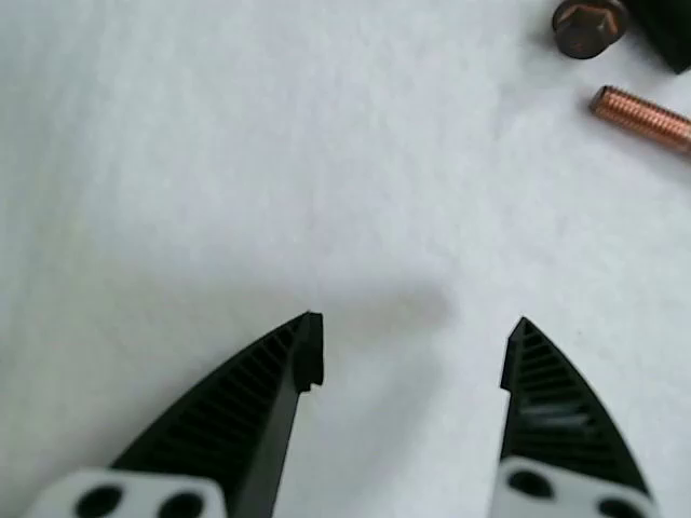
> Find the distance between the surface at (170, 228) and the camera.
Roughly 160 mm.
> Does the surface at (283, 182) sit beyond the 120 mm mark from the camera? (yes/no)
Yes
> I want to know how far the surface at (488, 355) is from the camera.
Roughly 149 mm.
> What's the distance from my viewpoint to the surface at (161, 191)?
I'd estimate 161 mm.
